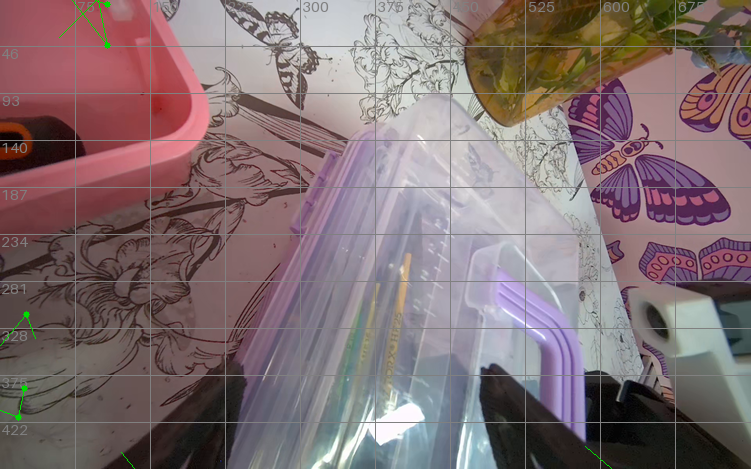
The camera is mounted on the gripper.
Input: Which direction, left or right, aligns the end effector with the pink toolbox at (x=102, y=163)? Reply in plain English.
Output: Left for the pink toolbox at (x=102, y=163).
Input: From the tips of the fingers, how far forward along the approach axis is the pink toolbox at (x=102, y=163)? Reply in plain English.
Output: 0.034 m more.
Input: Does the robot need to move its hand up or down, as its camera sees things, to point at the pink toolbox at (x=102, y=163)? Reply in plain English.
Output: That's a move up.
